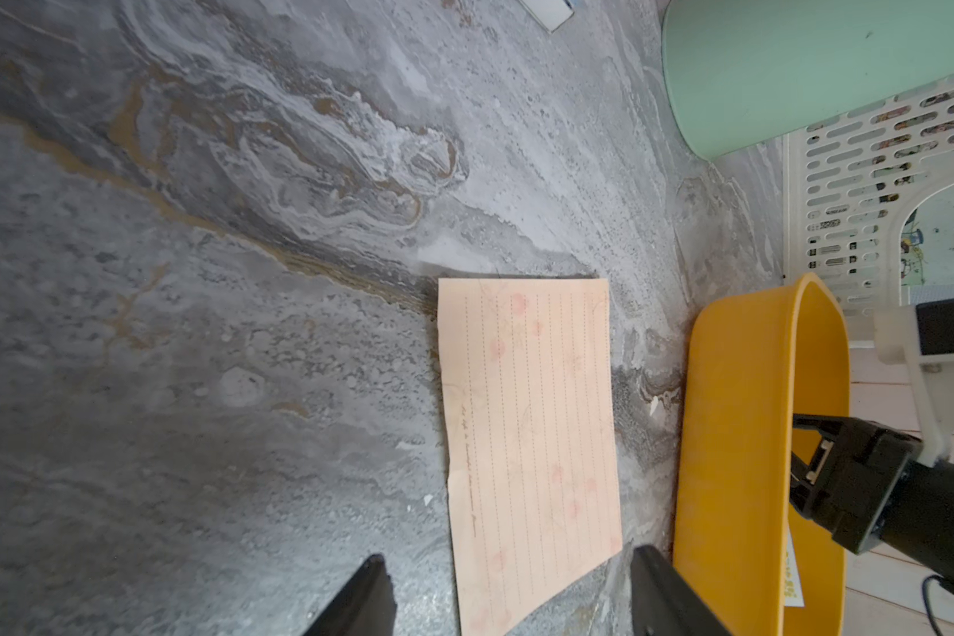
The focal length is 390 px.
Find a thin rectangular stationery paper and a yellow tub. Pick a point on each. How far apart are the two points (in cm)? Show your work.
Thin rectangular stationery paper: at (524, 333), depth ~ 16.6 cm
Yellow tub: at (768, 367), depth ~ 21.6 cm
Gap in the image plane ~ 14.0 cm
Depth gap = 21.6 - 16.6 = 5.0 cm
Distance = sqrt(gap in the image plane**2 + depth gap**2) = sqrt(14.0**2 + 5.0**2) = 14.9 cm
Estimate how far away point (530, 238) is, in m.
0.172
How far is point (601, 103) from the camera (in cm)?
20.7
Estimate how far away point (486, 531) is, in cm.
14.9
